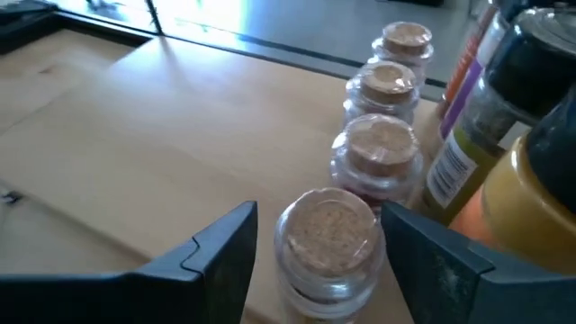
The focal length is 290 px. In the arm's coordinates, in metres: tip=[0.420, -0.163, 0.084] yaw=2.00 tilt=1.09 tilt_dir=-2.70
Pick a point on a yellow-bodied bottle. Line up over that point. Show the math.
Yellow-bodied bottle: at (531, 207)
Going straight down, the gripper lands at: (321, 212)
Gap right in the picture: about 0.048 m
Gap up in the picture: about -0.021 m
Picture right, in the arm's axes = (cos(yaw), sin(yaw)) = (cos(2.00), sin(2.00)) = (-0.416, 0.909)
Picture up, in the arm's axes = (-sin(yaw), cos(yaw)) = (-0.909, -0.416)
Move = gap right * picture right + gap up * picture up = 0.048 * (-0.416, 0.909) + (-0.021) * (-0.909, -0.416) = (-0.001, 0.052) m
New position = tip + move = (0.420, -0.163) + (-0.001, 0.052) = (0.419, -0.111) m
Distance to move = sqrt((-0.001)^2 + 0.052^2) = 0.052 m
Already lined up (within 0.02 m)? 0.052 >= 0.02, so no
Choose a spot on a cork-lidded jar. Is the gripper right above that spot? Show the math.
Cork-lidded jar: at (330, 236)
Going straight down, the gripper lands at: (321, 212)
Gap right in the picture: about 0.001 m
Gap up in the picture: about -0.015 m
Picture right, in the arm's axes = (cos(yaw), sin(yaw)) = (cos(2.00), sin(2.00)) = (-0.416, 0.909)
Picture up, in the arm's axes = (-sin(yaw), cos(yaw)) = (-0.909, -0.416)
Move = gap right * picture right + gap up * picture up = 0.001 * (-0.416, 0.909) + (-0.015) * (-0.909, -0.416) = (0.013, 0.007) m
New position = tip + move = (0.420, -0.163) + (0.013, 0.007) = (0.433, -0.156) m
Distance to move = sqrt(0.013^2 + 0.007^2) = 0.015 m
Lined up (within 0.02 m)? 0.015 < 0.02, so yes
